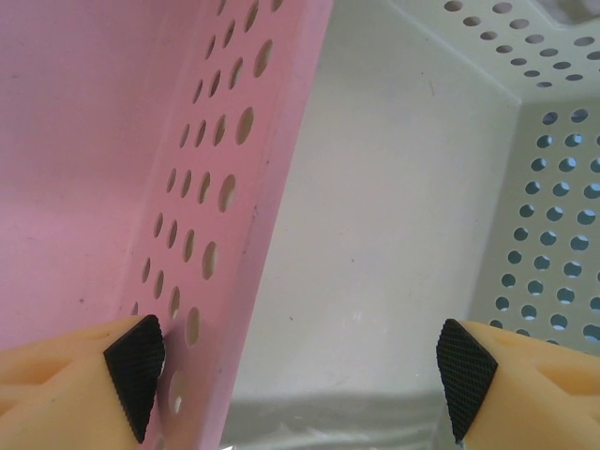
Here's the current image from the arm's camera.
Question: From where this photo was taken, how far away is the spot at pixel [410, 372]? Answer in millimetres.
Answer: 218

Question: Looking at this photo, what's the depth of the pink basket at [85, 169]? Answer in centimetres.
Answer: 12.0

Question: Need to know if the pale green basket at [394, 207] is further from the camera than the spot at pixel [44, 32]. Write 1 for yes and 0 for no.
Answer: 1

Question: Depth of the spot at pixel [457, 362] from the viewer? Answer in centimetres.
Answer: 8.7

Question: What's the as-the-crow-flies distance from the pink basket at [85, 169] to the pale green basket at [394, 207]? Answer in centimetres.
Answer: 14.1

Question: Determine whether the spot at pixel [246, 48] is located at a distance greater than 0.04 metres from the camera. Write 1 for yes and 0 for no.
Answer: 1

